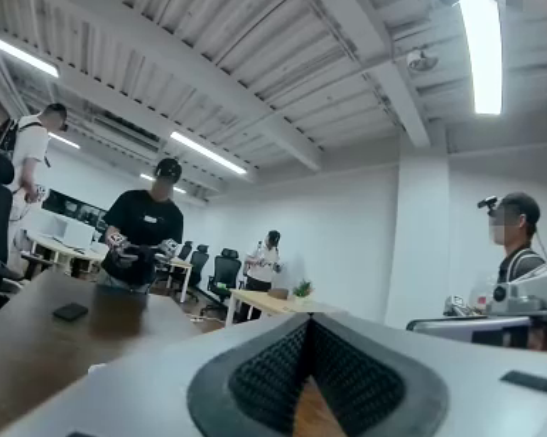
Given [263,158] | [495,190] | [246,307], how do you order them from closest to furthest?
[495,190] < [246,307] < [263,158]

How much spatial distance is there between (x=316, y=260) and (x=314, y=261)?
2.8 cm

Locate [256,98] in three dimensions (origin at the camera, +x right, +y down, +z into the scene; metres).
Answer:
(-0.238, -1.450, 2.397)

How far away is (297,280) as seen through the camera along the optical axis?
3.021 m

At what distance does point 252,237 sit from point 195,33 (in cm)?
322.2

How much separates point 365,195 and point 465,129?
146.1cm

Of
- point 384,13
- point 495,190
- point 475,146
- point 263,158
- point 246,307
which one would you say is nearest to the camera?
point 384,13

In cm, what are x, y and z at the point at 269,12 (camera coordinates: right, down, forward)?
(-9.9, -172.7, 136.8)

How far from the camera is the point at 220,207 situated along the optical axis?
206.09 inches

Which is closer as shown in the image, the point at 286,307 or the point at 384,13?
the point at 384,13

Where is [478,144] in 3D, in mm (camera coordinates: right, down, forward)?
(2187, -797, 1616)

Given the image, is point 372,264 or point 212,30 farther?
point 372,264

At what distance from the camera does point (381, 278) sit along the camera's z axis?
7.089 feet

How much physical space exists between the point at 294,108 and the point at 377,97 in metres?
1.028

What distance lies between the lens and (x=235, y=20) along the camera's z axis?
1.510 meters

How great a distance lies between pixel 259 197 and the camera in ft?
13.785

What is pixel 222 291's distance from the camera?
12.044 feet

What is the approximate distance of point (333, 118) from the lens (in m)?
2.487

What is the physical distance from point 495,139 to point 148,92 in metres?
4.545

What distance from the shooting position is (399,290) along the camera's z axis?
1.794 metres

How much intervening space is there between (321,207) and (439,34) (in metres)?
2.465

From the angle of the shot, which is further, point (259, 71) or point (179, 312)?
point (259, 71)

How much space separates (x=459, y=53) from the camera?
110.2 cm
